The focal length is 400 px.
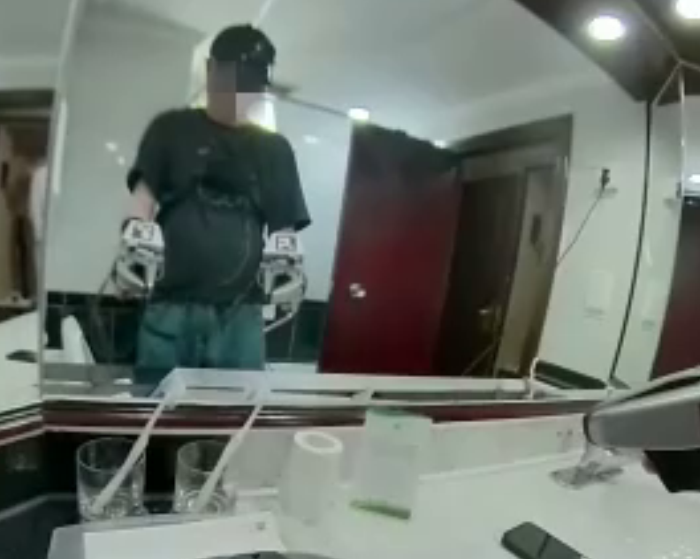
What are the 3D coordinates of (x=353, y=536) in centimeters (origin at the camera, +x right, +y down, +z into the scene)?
(1.8, 31.7, 44.1)

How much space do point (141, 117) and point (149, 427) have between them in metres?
1.643

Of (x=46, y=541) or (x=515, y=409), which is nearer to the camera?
(x=46, y=541)

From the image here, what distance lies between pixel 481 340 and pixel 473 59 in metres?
1.403

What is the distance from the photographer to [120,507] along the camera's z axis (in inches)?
13.12

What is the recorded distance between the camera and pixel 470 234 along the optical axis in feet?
7.769

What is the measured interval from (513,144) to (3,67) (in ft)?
8.651

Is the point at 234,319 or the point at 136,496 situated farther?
the point at 234,319

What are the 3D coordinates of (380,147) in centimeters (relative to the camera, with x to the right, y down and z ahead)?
(17.3, -70.1, 215.7)

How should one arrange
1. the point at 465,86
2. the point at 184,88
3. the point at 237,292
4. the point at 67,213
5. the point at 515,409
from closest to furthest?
the point at 515,409, the point at 237,292, the point at 67,213, the point at 184,88, the point at 465,86

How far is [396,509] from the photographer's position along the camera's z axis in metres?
0.503

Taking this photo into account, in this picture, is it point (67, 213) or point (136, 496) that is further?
point (67, 213)

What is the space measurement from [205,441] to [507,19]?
69.49 inches

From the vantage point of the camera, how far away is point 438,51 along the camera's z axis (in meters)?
1.750

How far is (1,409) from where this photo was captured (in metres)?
0.299

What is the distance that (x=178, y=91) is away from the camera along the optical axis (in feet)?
5.429

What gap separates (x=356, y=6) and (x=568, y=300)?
143.6 cm

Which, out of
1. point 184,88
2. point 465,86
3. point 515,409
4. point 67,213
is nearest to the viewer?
point 515,409

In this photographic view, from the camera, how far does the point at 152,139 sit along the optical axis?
993 millimetres

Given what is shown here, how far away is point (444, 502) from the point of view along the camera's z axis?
56.9 centimetres

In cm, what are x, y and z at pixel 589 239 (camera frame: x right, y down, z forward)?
(98.4, -18.2, 161.9)

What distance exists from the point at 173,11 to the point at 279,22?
17.84 inches

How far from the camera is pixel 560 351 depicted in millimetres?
1659
